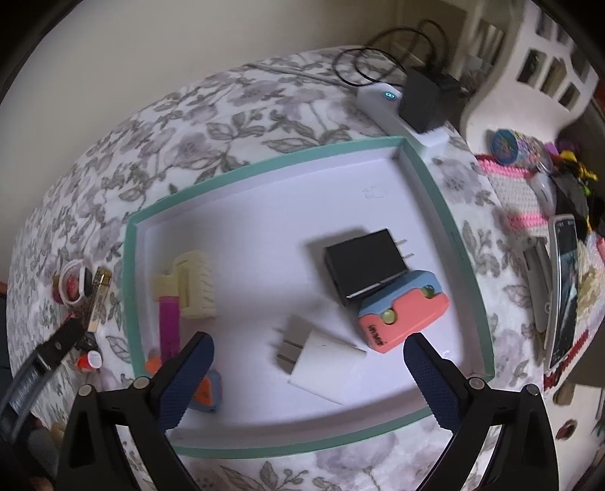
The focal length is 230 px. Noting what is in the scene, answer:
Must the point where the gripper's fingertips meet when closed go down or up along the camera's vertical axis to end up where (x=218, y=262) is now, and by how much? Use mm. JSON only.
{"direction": "up", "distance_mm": 40}

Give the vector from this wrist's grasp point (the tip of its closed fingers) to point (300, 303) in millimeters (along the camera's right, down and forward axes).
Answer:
(-6, -7, 51)

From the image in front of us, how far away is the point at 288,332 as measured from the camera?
6.90 inches

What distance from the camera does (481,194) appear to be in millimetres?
196

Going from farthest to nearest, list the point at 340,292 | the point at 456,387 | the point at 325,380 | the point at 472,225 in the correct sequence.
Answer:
the point at 472,225 → the point at 340,292 → the point at 325,380 → the point at 456,387

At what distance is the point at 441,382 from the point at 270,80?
1.284 feet

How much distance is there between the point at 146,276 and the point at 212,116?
225 mm

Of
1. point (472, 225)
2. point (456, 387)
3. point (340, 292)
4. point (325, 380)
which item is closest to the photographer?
point (456, 387)

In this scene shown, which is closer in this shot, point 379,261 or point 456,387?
point 456,387

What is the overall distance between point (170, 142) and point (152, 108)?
0.544ft

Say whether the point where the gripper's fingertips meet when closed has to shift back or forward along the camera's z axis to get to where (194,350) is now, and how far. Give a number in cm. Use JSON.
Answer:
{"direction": "back", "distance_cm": 4.3}

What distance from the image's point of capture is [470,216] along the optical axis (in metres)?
0.190

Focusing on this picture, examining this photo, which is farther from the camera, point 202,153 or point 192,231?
point 202,153

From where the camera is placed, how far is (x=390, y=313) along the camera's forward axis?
0.155m

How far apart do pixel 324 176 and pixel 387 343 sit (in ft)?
0.507

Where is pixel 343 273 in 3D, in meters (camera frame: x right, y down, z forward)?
(0.024, 0.005, 0.153)

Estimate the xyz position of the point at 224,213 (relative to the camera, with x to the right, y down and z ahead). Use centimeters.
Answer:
(-7.7, -4.9, 20.5)

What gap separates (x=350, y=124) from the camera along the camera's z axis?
8.97 inches

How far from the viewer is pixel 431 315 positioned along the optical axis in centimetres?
15.0

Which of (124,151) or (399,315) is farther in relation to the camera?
(124,151)

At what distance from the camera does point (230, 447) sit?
0.469 feet

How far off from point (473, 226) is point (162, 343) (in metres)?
0.297

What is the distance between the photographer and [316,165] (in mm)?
203

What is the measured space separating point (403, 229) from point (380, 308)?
7.9 cm

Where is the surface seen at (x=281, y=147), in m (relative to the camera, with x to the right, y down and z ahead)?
(-0.027, -0.126, 0.224)

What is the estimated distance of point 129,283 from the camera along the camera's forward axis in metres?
0.174

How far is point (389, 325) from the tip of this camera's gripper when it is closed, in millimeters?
60
